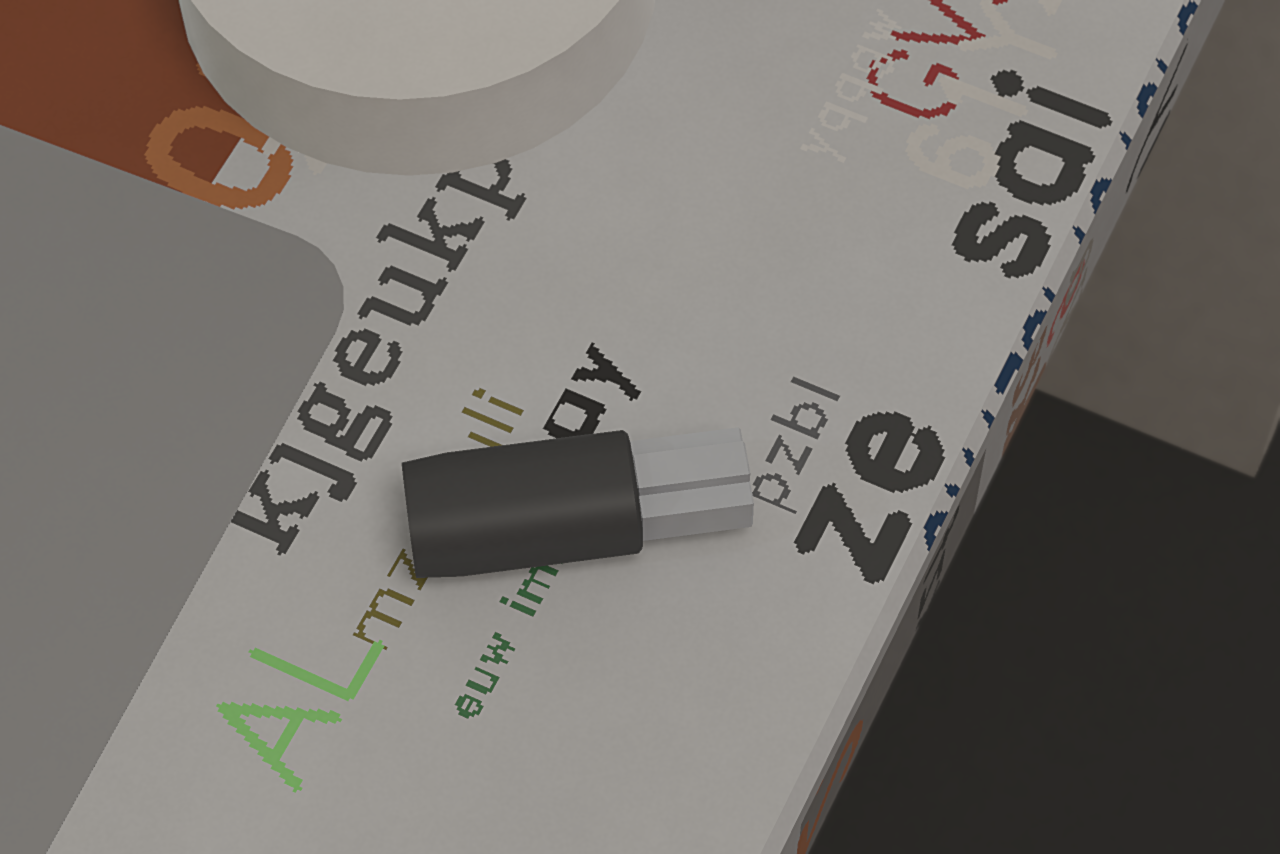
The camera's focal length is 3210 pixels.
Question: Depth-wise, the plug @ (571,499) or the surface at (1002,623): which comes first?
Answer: the plug @ (571,499)

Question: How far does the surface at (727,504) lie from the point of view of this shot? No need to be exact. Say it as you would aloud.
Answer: forty-two centimetres

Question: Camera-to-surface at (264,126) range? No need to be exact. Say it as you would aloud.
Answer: forty-six centimetres

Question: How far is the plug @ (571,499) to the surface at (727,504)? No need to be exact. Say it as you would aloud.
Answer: two centimetres

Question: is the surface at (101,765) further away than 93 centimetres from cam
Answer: no

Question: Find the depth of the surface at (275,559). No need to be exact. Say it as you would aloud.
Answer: forty-three centimetres

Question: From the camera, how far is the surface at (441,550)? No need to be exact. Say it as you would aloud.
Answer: forty-two centimetres

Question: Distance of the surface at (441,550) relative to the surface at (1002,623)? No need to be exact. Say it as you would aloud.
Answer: sixty-nine centimetres

